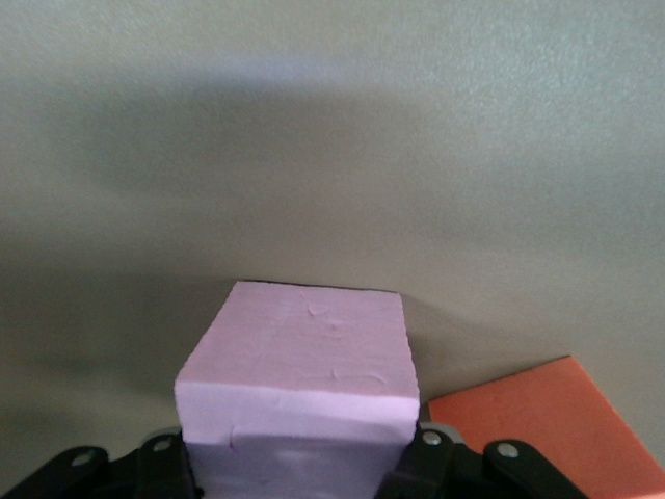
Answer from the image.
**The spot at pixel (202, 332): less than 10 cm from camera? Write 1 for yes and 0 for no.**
0

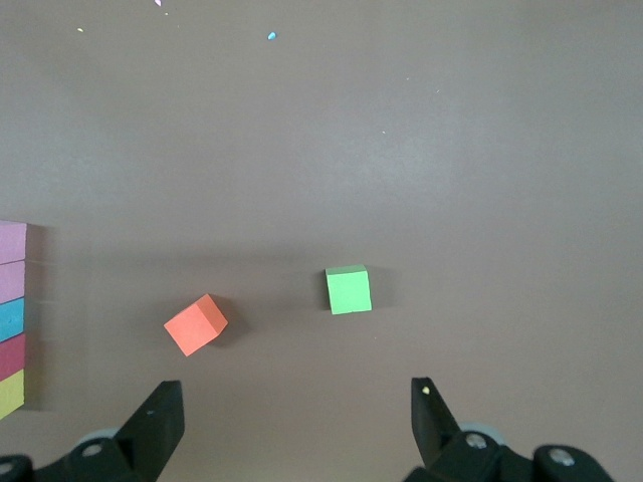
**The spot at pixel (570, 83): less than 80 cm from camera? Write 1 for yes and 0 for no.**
1

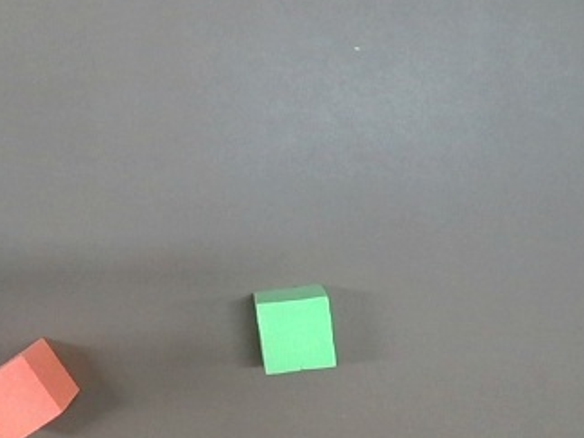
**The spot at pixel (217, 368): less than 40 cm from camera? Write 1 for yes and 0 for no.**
0

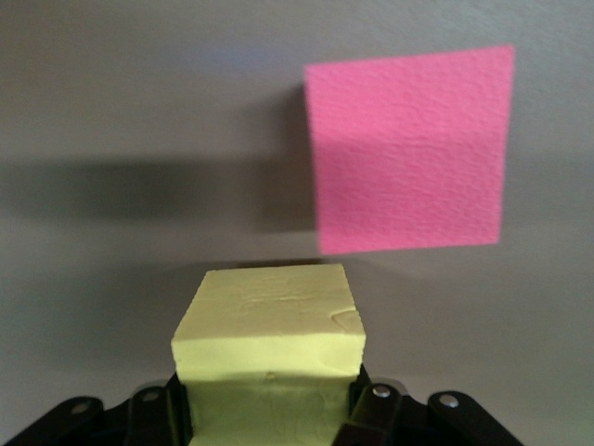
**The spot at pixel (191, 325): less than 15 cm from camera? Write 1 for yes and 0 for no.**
1

